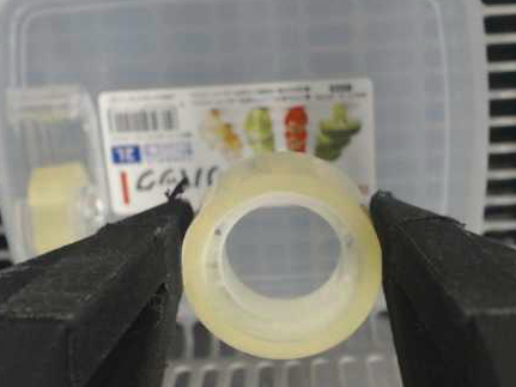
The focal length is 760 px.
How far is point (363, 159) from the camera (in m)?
0.322
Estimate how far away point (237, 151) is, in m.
0.320
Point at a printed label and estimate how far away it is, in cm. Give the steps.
Position in the image: (164, 135)
Opposite edges: (105, 153), (374, 137)
Span in the image = √((374 - 105)² + (153 - 137)²) = 269 px
Real span ≈ 11.3 cm
Distance = focal length × real span / span in the image = 760 × 11.3 / 269 = 31.9 cm
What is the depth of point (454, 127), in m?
0.320
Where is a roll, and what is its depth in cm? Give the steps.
Position in the image: (263, 325)
Opposite edges: (182, 255), (380, 255)
Span in the image = 380 - 182 = 198 px
Real span ≈ 3.8 cm
Distance = focal length × real span / span in the image = 760 × 3.8 / 198 = 14.6 cm
